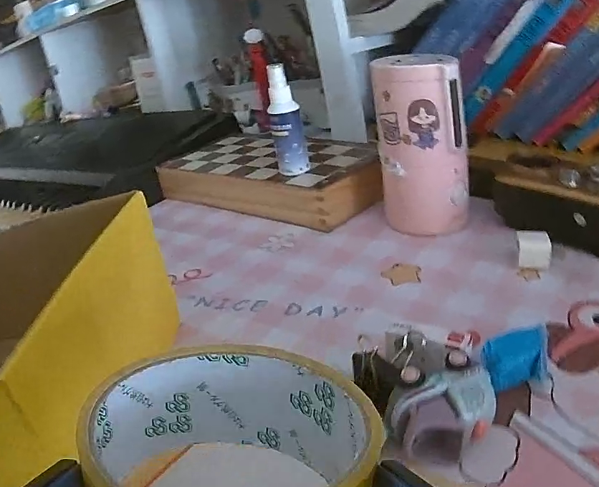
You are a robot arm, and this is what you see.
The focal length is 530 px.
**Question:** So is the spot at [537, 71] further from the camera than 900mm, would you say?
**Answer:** Nope.

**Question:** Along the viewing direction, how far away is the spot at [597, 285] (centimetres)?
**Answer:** 39.9cm.

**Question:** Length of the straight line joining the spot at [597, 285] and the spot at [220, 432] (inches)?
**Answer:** 14.2in.

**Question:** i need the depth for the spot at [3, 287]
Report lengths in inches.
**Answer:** 16.5in.

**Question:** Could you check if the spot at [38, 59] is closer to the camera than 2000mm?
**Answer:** Yep.

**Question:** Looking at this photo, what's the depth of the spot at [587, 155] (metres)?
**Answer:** 0.555m.

